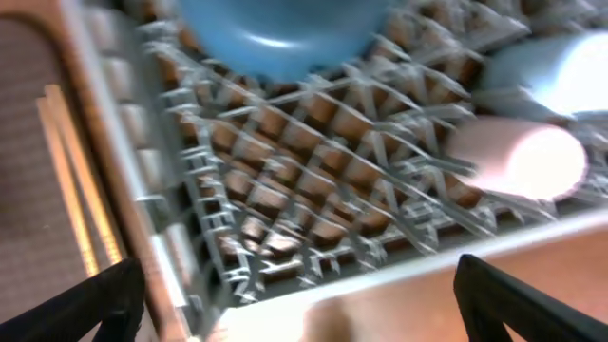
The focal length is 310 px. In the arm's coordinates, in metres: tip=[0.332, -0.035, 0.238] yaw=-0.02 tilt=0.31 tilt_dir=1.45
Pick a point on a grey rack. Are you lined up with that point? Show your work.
Grey rack: at (313, 189)
Where the gripper would land: (294, 175)
Offset right in the picture ≈ 0.020 m
Offset up in the picture ≈ -0.016 m
Picture right, in the arm's axes = (cos(yaw), sin(yaw)) = (cos(-0.02), sin(-0.02)) = (1.000, -0.020)
Picture up, in the arm's axes = (-sin(yaw), cos(yaw)) = (0.020, 1.000)
Move = offset right × picture right + offset up × picture up = 0.020 × (1.000, -0.020) + (-0.016) × (0.020, 1.000) = (0.020, -0.016) m
New position = tip + move = (0.332, -0.035) + (0.020, -0.016) = (0.352, -0.051) m
Length of the move = √(0.020² + (-0.016)²) = 0.026 m
Lined up (within 0.02 m)? 0.026 ≥ 0.02, so no
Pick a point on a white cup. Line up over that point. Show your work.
White cup: at (522, 156)
Where the gripper would land: (294, 175)
Offset right in the picture ≈ 0.174 m
Offset up in the picture ≈ 0.030 m
Picture right, in the arm's axes = (cos(yaw), sin(yaw)) = (cos(-0.02), sin(-0.02)) = (1.000, -0.020)
Picture up, in the arm's axes = (-sin(yaw), cos(yaw)) = (0.020, 1.000)
Move = offset right × picture right + offset up × picture up = 0.174 × (1.000, -0.020) + 0.030 × (0.020, 1.000) = (0.175, 0.027) m
New position = tip + move = (0.332, -0.035) + (0.175, 0.027) = (0.507, -0.008) m
Length of the move = √(0.175² + 0.027²) = 0.177 m
Lined up to begin with (within 0.02 m)? 0.177 ≥ 0.02, so no
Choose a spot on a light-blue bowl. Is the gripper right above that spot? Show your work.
Light-blue bowl: at (560, 76)
Where the gripper would land: (294, 175)
Offset right in the picture ≈ 0.199 m
Offset up in the picture ≈ 0.090 m
Picture right, in the arm's axes = (cos(yaw), sin(yaw)) = (cos(-0.02), sin(-0.02)) = (1.000, -0.020)
Picture up, in the arm's axes = (-sin(yaw), cos(yaw)) = (0.020, 1.000)
Move = offset right × picture right + offset up × picture up = 0.199 × (1.000, -0.020) + 0.090 × (0.020, 1.000) = (0.201, 0.086) m
New position = tip + move = (0.332, -0.035) + (0.201, 0.086) = (0.533, 0.051) m
Length of the move = √(0.201² + 0.086²) = 0.219 m
Lined up (within 0.02 m)? 0.219 ≥ 0.02, so no
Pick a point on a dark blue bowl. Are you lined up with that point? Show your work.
Dark blue bowl: at (275, 28)
Where the gripper would land: (294, 175)
Offset right in the picture ≈ -0.014 m
Offset up in the picture ≈ 0.124 m
Picture right, in the arm's axes = (cos(yaw), sin(yaw)) = (cos(-0.02), sin(-0.02)) = (1.000, -0.020)
Picture up, in the arm's axes = (-sin(yaw), cos(yaw)) = (0.020, 1.000)
Move = offset right × picture right + offset up × picture up = -0.014 × (1.000, -0.020) + 0.124 × (0.020, 1.000) = (-0.012, 0.124) m
New position = tip + move = (0.332, -0.035) + (-0.012, 0.124) = (0.320, 0.089) m
Length of the move = √((-0.012)² + 0.124²) = 0.125 m
Lined up (within 0.02 m)? 0.125 ≥ 0.02, so no
